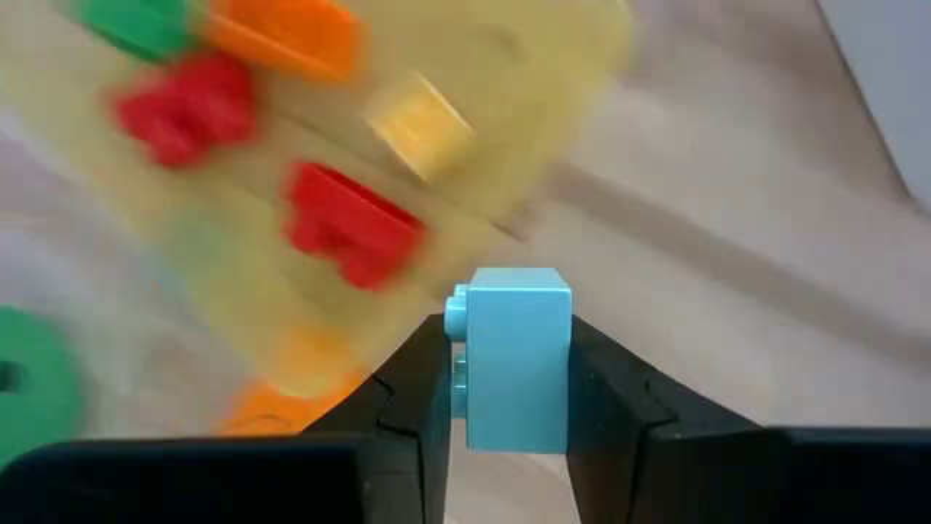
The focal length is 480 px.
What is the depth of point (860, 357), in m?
0.200
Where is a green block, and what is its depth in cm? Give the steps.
Position in the image: (143, 24)
Opposite edges: (93, 30), (188, 30)
Span in the image = 188 − 93 = 95 px
Physical span ≈ 4.7 cm
Distance = focal length × physical span ÷ span in the image = 480 × 4.7 ÷ 95 = 23.7 cm
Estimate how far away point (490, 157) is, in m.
0.230
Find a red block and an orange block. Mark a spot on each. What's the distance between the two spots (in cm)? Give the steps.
Red block: pixel (351, 227), depth ≈ 20.5 cm
Orange block: pixel (296, 35), depth ≈ 21.8 cm
Gap in the image plane ≈ 9.4 cm
Depth gap = 21.8 − 20.5 = 1.3 cm
Total distance = √(gap in the image plane² + depth gap²) = √(9.4² + 1.3²) = 9.5 cm
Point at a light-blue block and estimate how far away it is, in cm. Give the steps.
Position in the image: (509, 312)
Opposite edges: (460, 360), (566, 360)
Span in the image = 566 − 460 = 106 px
Physical span ≈ 2.0 cm
Distance = focal length × physical span ÷ span in the image = 480 × 2.0 ÷ 106 = 9.1 cm
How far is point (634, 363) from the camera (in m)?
0.079
